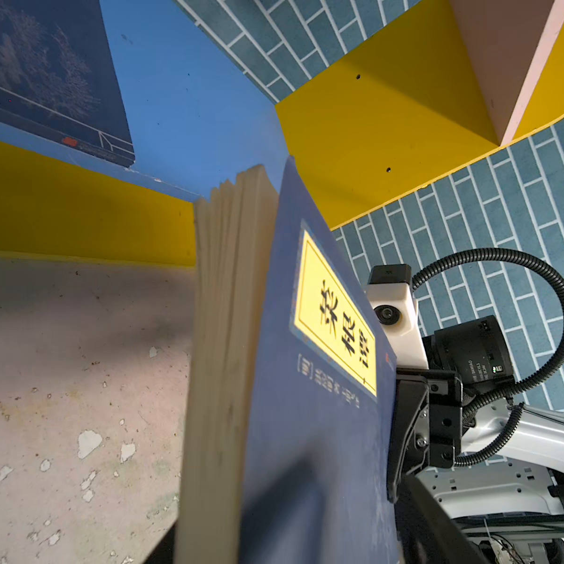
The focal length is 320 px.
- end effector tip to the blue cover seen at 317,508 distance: 0.005 metres.
